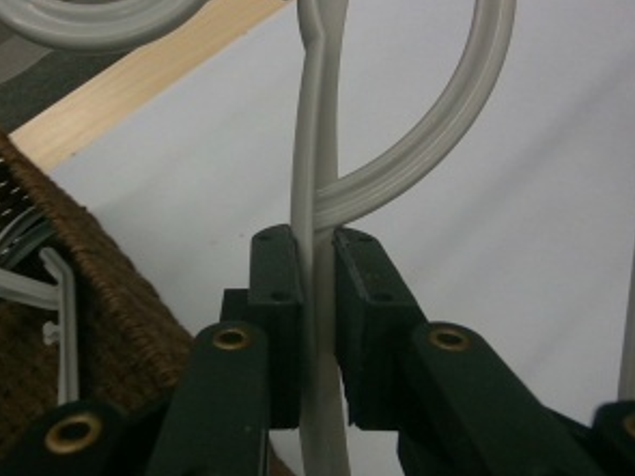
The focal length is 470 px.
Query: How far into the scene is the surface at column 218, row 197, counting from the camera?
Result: 37.1cm.
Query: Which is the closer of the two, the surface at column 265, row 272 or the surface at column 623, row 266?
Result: The surface at column 265, row 272.
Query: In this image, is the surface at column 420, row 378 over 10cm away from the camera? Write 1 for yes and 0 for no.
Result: 0
